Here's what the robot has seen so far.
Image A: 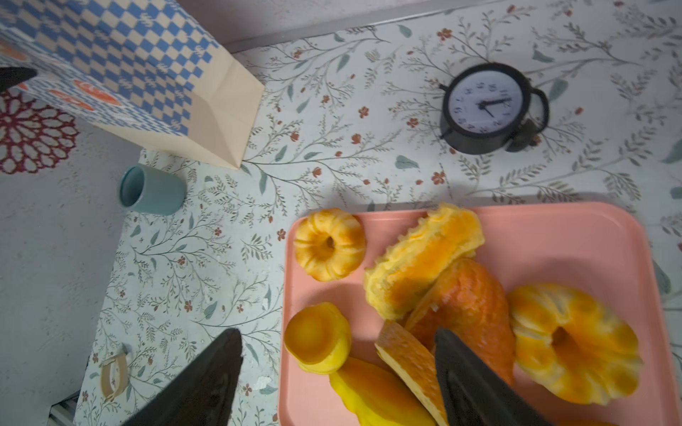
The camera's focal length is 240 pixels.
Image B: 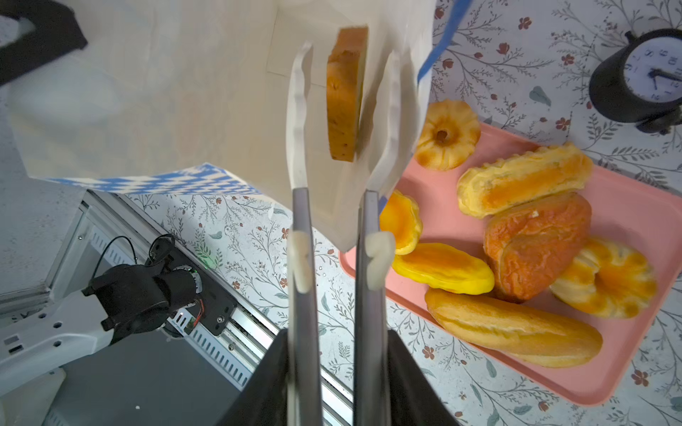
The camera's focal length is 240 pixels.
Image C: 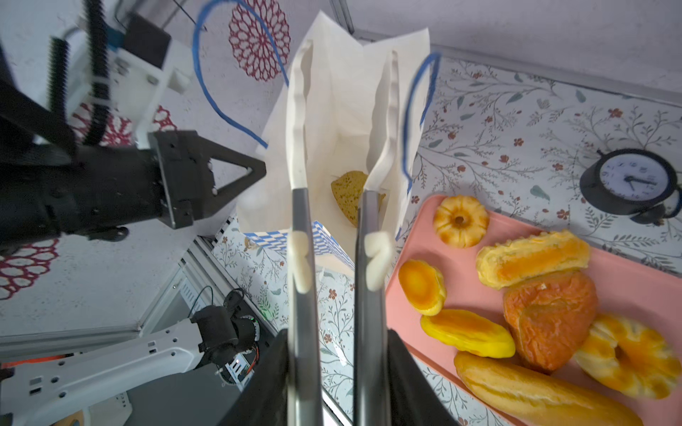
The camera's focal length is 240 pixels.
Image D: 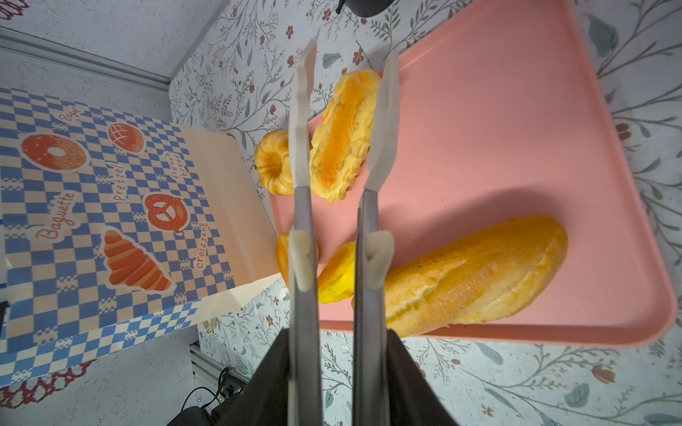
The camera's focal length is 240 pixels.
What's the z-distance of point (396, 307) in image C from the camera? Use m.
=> 0.437 m
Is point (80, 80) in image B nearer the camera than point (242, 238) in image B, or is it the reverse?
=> point (80, 80) in image B
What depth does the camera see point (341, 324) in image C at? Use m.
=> 0.467 m
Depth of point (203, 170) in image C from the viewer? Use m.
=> 0.194 m
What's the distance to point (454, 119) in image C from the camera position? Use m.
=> 0.513 m
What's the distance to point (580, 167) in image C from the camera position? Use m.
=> 0.405 m
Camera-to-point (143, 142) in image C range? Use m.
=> 0.178 m
